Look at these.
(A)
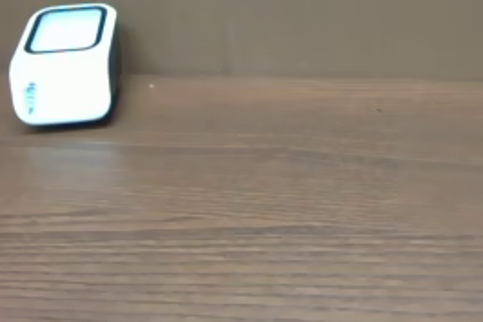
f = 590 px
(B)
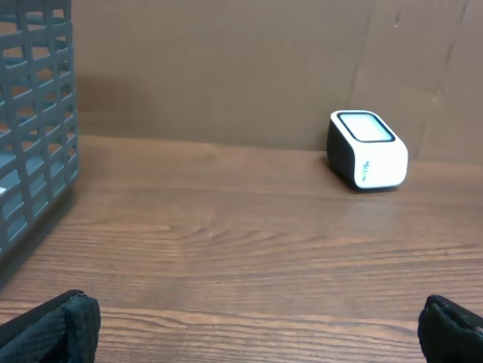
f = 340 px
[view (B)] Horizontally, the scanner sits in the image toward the right.
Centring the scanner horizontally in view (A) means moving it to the right.
